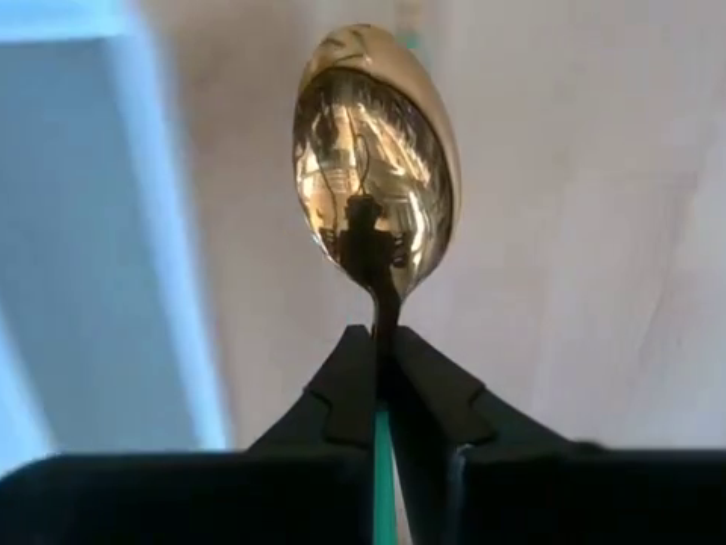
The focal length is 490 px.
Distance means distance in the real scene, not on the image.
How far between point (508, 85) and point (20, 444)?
28.3 cm

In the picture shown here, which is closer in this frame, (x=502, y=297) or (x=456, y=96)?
(x=456, y=96)

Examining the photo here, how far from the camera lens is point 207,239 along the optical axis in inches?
8.09

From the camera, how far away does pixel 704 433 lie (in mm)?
254

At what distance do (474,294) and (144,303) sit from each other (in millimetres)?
147

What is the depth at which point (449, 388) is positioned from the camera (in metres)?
0.077

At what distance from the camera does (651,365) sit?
235 millimetres

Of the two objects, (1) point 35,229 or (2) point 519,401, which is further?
(2) point 519,401

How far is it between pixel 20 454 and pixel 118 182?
0.160 m

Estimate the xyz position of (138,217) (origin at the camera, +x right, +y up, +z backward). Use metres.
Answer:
(-0.093, 0.023, -0.198)

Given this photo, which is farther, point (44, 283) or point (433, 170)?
point (44, 283)

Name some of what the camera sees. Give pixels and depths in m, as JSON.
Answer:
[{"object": "gold-bowled spoon", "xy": [375, 159], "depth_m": 0.094}]

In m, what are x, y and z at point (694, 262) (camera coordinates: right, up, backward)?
(0.137, 0.004, -0.211)

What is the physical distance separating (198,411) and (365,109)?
0.201 m

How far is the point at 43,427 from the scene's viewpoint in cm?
24.9

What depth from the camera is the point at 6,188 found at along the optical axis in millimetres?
191

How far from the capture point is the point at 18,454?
24.0 centimetres

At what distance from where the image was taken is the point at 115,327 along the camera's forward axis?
0.223 meters
